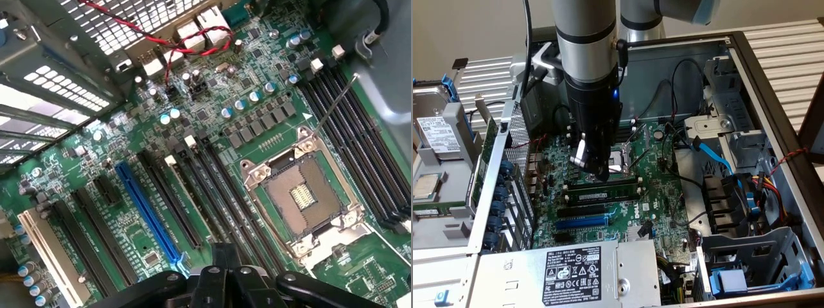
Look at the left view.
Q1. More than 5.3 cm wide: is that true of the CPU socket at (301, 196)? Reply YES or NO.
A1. YES

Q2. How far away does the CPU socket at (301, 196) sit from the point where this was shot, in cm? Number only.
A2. 21.1

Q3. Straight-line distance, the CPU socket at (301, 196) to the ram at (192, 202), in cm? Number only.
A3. 9.1

